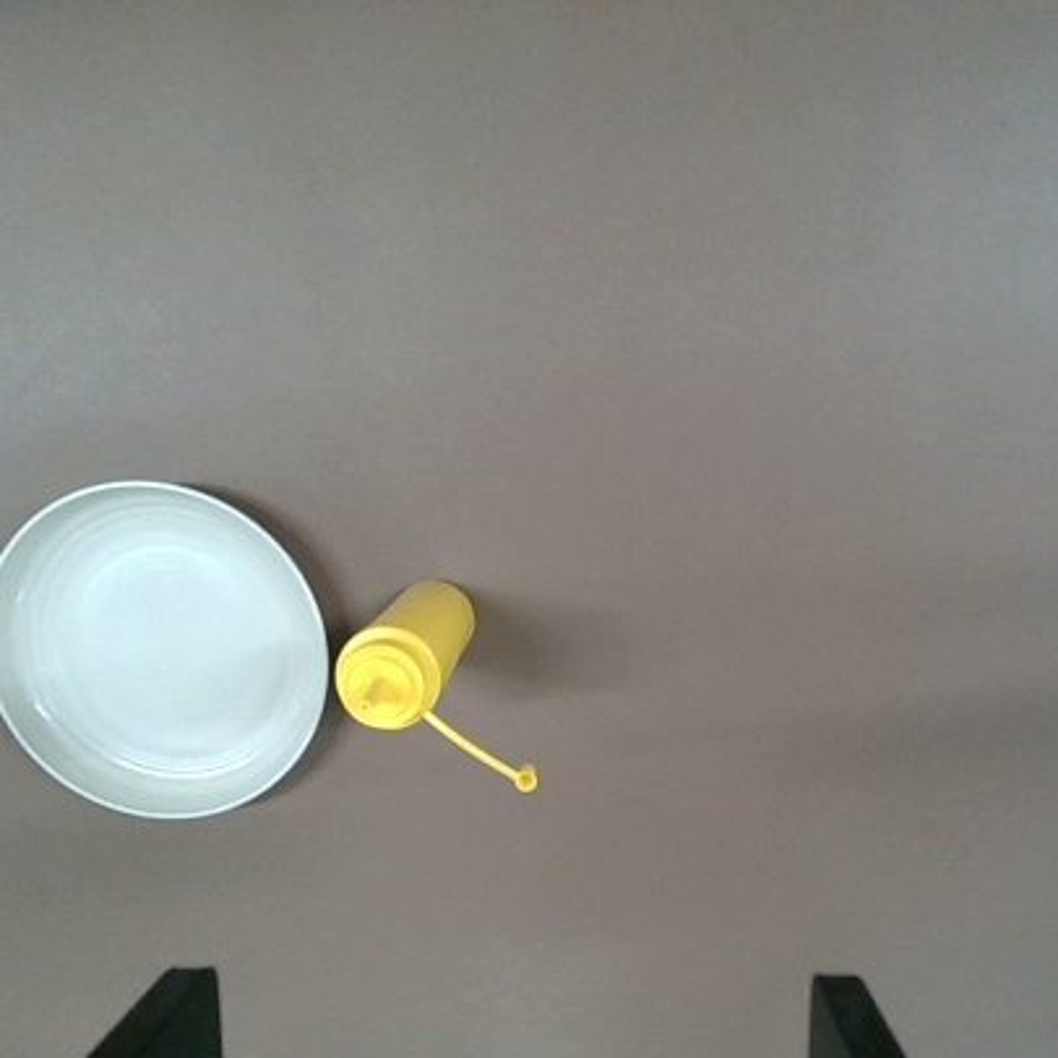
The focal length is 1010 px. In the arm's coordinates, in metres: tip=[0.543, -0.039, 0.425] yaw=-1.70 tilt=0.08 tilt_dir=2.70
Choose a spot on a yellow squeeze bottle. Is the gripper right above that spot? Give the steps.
Yellow squeeze bottle: pixel (394, 665)
Going straight down, the gripper lands at: (582, 588)
Offset right in the picture ≈ -0.078 m
Offset up in the picture ≈ -0.008 m
Picture right, in the arm's axes = (cos(yaw), sin(yaw)) = (cos(-1.70), sin(-1.70)) = (-0.129, -0.992)
Picture up, in the arm's axes = (-sin(yaw), cos(yaw)) = (0.992, -0.129)
Move = offset right * picture right + offset up * picture up = -0.078 * (-0.129, -0.992) + (-0.008) * (0.992, -0.129) = (0.002, 0.078) m
Target = tip + move = (0.543, -0.039) + (0.002, 0.078) = (0.545, 0.039) m
Distance to move = sqrt(0.002^2 + 0.078^2) = 0.078 m
Lined up (within 0.02 m)? 0.078 >= 0.02, so no
